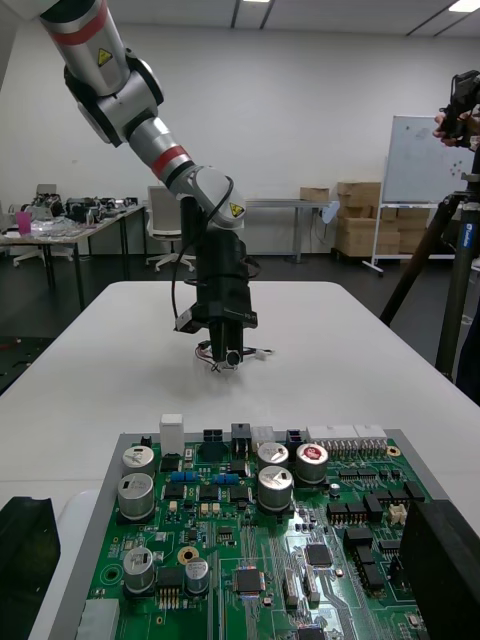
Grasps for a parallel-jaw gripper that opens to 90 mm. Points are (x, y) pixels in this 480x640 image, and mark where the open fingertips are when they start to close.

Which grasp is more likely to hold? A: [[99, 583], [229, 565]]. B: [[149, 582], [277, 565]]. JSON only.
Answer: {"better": "A", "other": "finger_hits_object"}

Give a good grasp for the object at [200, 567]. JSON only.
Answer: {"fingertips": [[161, 619], [171, 542]]}

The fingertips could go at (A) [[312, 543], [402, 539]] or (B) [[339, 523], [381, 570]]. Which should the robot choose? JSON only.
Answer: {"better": "A", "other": "slips"}

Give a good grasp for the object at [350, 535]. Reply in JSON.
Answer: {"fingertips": [[330, 546], [387, 544]]}

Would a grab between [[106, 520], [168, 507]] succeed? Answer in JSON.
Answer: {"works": true}

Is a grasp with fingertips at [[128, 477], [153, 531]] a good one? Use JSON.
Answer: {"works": false, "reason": "blocked"}

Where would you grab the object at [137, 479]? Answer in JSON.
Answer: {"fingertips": [[95, 512], [175, 495]]}

